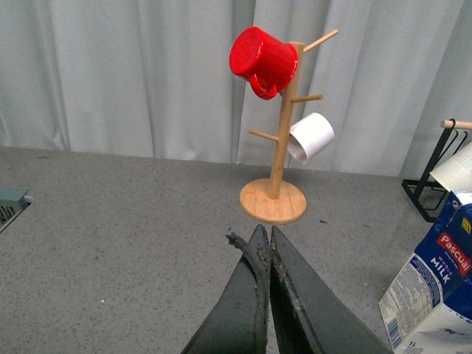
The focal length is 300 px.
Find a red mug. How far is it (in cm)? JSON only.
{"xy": [262, 60], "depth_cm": 37.7}
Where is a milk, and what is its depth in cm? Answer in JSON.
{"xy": [435, 288], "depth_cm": 30.8}
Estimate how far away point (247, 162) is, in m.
0.696
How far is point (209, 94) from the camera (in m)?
0.612
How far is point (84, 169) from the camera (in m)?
0.641
